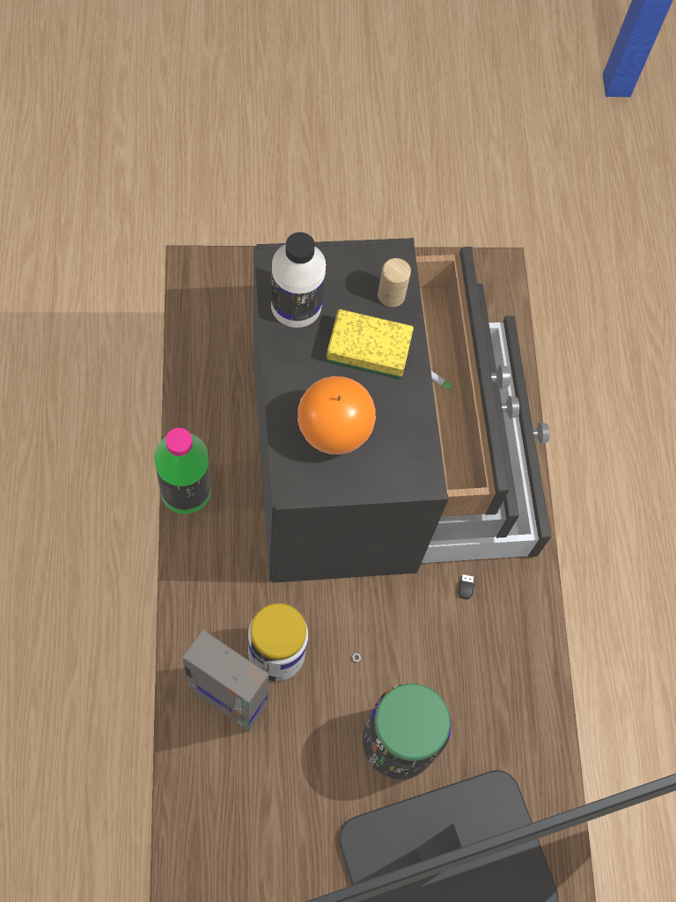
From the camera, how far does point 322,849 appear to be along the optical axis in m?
1.365

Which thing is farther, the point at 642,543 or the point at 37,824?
the point at 642,543

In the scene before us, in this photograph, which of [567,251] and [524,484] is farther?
[567,251]

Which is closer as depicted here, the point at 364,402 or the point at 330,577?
the point at 364,402

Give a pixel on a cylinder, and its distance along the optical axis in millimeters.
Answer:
(393, 282), 1296 millimeters

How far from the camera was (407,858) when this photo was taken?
1.358 meters

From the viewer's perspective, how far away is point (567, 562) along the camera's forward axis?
2.229m

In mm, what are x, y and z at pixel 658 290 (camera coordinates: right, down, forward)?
(663, -332, 2475)

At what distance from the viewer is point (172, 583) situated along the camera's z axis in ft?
4.838

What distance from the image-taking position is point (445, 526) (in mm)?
1375

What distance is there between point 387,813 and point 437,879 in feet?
0.295

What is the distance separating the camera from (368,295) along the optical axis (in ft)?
4.429

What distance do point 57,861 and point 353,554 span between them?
922mm

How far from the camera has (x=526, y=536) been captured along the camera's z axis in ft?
4.774

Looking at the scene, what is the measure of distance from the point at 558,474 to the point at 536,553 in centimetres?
82.1

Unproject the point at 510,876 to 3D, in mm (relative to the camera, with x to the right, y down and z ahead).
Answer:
(196, 482, 1357)

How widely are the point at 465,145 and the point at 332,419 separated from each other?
5.046 ft

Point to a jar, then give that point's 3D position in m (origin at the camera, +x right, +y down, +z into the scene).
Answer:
[278, 640], at (-0.066, 0.212, 1.337)

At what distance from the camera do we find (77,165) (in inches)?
98.44
